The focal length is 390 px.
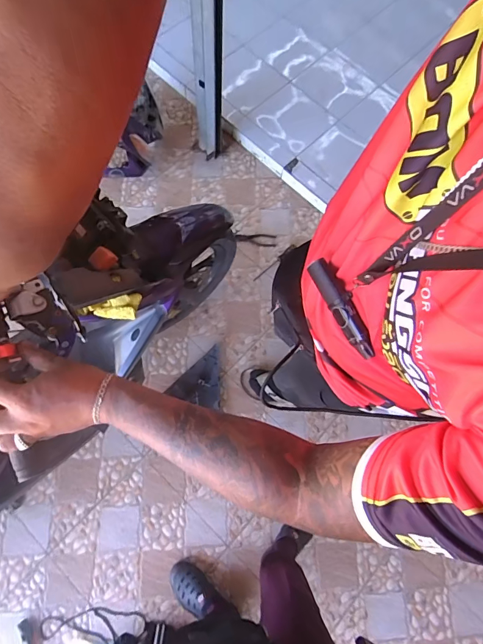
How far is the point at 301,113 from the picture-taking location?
1770 millimetres

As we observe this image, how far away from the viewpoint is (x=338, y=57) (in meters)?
1.84

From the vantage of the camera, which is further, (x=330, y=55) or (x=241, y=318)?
(x=330, y=55)

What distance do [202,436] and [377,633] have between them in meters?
1.19

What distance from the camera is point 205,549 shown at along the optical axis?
120.6cm

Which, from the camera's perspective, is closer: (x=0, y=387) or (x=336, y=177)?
(x=0, y=387)

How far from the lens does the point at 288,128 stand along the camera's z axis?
174.7cm

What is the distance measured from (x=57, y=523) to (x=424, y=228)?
4.543ft

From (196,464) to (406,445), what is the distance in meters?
0.20

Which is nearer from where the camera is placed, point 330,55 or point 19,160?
point 19,160

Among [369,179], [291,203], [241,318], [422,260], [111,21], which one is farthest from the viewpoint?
[291,203]

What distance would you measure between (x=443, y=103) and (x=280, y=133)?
64.54 inches

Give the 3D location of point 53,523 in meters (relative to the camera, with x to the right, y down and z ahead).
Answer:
(-0.601, 0.644, 1.233)

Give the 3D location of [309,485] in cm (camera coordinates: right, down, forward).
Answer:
(5.9, 14.3, 33.7)

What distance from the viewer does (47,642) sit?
3.675ft

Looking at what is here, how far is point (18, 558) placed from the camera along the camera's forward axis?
1.18 m

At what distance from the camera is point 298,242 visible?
1556mm

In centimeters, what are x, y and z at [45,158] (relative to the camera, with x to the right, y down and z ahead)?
(-7.1, -5.9, 14.0)

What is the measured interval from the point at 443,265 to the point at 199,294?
1067 mm

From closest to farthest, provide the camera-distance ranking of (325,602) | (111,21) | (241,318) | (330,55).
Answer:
1. (111,21)
2. (325,602)
3. (241,318)
4. (330,55)

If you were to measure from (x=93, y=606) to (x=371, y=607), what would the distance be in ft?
2.75

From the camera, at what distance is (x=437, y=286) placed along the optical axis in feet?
0.85

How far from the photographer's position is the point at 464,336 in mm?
237
